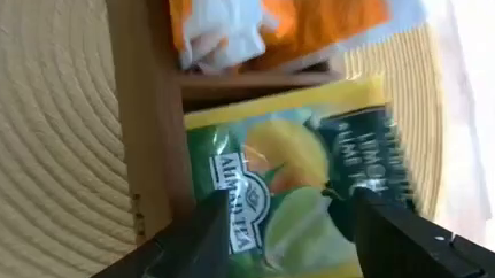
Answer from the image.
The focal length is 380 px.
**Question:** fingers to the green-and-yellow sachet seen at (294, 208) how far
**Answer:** Approximately 0.7 centimeters.

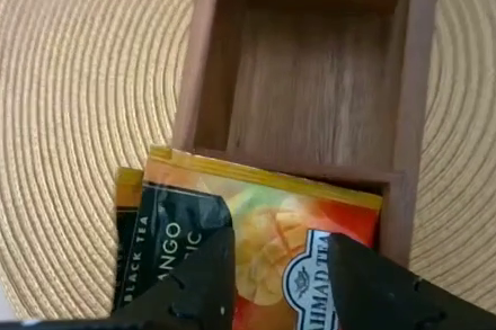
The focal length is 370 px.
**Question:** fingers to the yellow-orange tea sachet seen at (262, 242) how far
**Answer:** Approximately 0.8 centimeters.

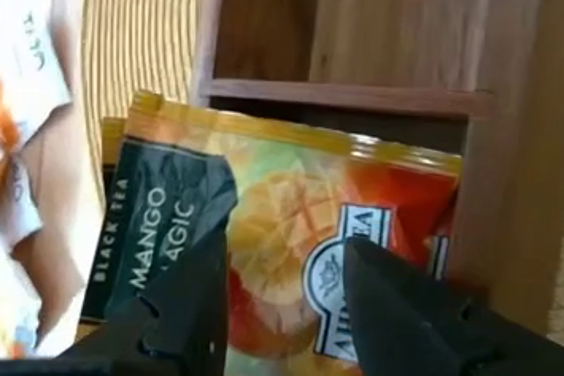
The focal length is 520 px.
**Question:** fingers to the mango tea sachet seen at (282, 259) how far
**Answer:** Approximately 0.4 centimeters.

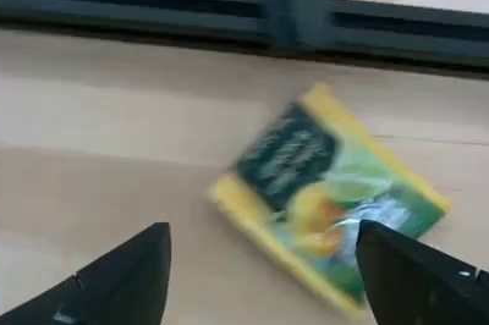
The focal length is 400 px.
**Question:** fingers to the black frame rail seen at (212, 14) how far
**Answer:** Approximately 10.4 centimeters.

